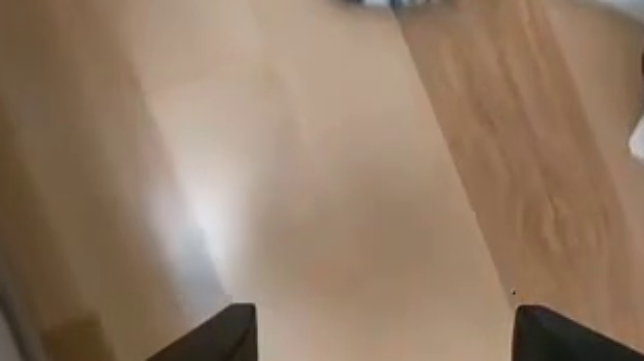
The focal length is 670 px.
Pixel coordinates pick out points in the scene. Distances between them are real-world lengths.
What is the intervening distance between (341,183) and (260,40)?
55 mm

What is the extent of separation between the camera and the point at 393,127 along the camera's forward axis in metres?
0.22

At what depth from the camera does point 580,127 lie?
22.2 centimetres

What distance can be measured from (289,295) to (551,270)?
87 mm

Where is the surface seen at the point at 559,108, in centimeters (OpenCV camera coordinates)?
(7.8, -2.3, 22.2)

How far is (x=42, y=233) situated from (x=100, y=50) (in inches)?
2.56

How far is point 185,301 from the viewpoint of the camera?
22.6 cm

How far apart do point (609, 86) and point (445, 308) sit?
0.298ft

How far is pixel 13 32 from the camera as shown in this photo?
22.8 cm

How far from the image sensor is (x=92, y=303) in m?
0.23

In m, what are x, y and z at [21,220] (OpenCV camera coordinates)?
(-0.102, 0.014, 0.228)

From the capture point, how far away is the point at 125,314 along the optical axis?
8.90 inches

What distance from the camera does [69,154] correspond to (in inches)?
8.95

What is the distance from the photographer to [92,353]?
226 mm

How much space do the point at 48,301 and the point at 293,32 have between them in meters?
0.12

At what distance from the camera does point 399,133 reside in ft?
0.73

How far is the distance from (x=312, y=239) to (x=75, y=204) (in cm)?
8.1

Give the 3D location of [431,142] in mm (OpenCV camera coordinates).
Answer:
(36, -12, 223)
